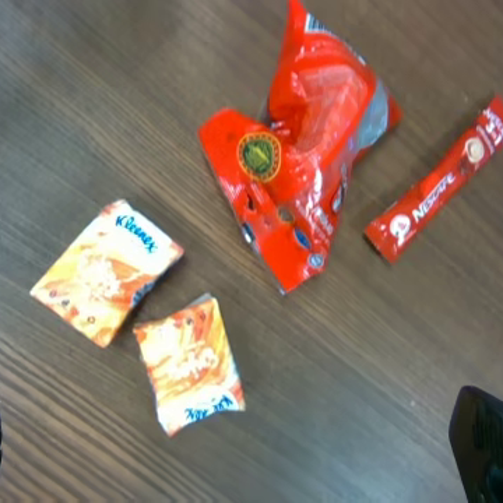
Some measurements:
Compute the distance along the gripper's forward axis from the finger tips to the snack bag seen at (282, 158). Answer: Something like 17.0 centimetres.
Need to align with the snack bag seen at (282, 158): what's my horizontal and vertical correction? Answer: Go 3.1 centimetres to the right and 1.0 centimetres up.
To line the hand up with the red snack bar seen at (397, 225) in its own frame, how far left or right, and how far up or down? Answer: To line the gripper up with the red snack bar seen at (397, 225) in its own frame, it should move 12.0 centimetres to the right and 4.9 centimetres down.
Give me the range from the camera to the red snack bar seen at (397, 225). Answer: Close to 31.4 centimetres.
